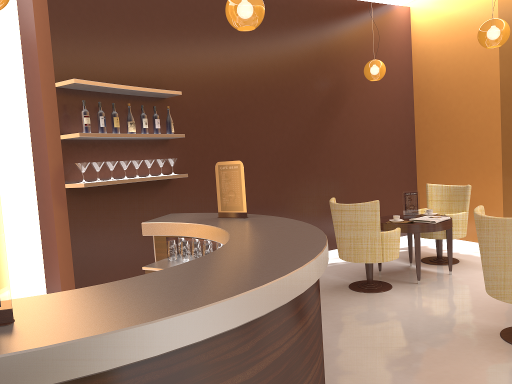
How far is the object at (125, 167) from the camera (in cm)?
425.4
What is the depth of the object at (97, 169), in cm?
399.7
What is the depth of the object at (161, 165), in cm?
462.2
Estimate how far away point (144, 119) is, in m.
4.40
